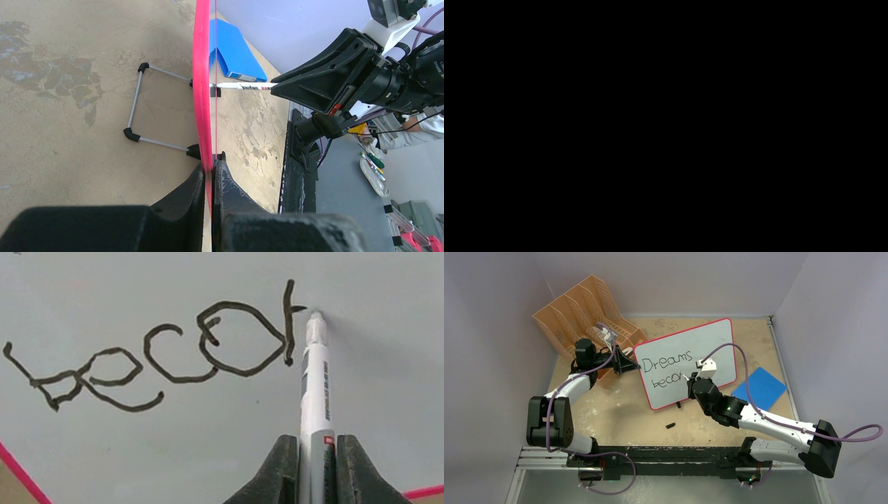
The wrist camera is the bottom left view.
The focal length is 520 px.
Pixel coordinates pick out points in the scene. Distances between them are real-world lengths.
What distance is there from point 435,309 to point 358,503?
0.444 ft

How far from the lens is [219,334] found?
0.222 metres

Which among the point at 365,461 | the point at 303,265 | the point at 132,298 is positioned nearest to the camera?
the point at 365,461

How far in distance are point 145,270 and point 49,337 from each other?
5.5 cm

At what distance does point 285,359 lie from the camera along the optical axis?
0.225m

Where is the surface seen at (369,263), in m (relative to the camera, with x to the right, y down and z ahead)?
(0.057, -0.044, 0.193)

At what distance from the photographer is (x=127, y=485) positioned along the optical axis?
0.927 feet

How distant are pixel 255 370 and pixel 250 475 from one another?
0.213 feet

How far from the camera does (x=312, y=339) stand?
19.0 cm

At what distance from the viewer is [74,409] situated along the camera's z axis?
258 mm

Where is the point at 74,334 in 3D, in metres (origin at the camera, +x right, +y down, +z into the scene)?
(-0.061, -0.018, 0.234)

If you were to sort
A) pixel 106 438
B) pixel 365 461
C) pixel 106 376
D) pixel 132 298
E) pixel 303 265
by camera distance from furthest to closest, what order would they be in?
pixel 106 438 > pixel 106 376 > pixel 132 298 > pixel 303 265 > pixel 365 461

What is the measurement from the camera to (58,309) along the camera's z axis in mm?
227

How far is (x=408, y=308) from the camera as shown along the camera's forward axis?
201mm

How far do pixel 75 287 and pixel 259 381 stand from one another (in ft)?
0.275

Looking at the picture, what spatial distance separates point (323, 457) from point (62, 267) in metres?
0.138

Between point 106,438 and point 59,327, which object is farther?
point 106,438

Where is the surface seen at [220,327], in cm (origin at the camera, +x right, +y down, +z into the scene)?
(0.0, -2.1, 22.0)

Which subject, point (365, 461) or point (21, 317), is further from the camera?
point (21, 317)

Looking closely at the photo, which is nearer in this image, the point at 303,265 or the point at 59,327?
the point at 303,265

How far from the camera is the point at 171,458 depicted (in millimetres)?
267

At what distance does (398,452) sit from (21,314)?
0.180 metres

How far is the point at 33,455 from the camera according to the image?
278 mm
